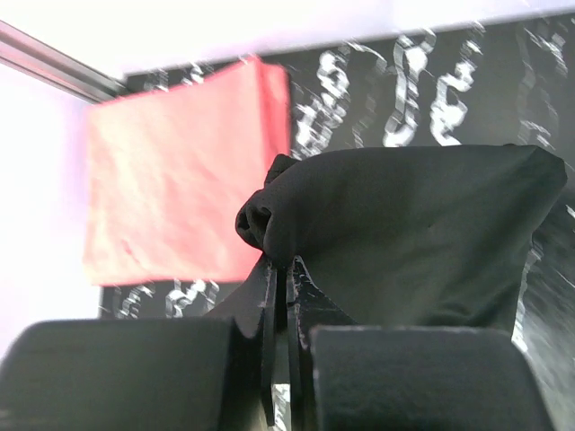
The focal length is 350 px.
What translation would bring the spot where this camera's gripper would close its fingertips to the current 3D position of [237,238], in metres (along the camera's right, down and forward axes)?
(-0.047, 0.000, 0.189)

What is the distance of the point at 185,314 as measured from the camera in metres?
0.374

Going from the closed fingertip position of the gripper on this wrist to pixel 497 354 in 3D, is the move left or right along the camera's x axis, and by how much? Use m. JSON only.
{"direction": "right", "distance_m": 0.021}

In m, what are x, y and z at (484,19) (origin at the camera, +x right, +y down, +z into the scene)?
(0.164, -0.167, 0.290)

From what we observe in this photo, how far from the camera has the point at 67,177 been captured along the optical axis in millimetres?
424

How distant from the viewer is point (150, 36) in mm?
350

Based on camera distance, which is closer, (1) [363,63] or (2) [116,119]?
(1) [363,63]

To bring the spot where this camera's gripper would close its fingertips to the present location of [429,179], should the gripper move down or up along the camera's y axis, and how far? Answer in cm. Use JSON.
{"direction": "up", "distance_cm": 4.2}

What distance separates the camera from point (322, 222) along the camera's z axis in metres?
0.164

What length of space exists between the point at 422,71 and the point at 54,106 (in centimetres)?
40.6

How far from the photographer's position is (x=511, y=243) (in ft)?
0.736

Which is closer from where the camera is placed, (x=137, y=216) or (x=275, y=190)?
(x=275, y=190)

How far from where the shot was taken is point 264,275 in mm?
115

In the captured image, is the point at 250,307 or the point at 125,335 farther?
the point at 250,307

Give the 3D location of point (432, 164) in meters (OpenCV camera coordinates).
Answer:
(0.084, -0.032, 0.204)

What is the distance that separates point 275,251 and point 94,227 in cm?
34.4

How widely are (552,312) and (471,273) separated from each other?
91 millimetres

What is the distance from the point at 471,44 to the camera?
0.293 meters

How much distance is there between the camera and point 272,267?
125mm

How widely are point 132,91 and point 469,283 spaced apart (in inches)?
16.80

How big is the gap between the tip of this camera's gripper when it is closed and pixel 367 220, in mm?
61

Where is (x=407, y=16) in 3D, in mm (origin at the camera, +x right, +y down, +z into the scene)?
(101, -172, 295)

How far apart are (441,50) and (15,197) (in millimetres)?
449

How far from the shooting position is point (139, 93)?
42.9cm

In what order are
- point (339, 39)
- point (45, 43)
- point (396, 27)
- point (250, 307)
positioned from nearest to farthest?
point (250, 307)
point (396, 27)
point (339, 39)
point (45, 43)

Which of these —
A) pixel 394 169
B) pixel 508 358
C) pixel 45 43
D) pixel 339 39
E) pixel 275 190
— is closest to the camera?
pixel 508 358

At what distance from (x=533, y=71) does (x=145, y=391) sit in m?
0.346
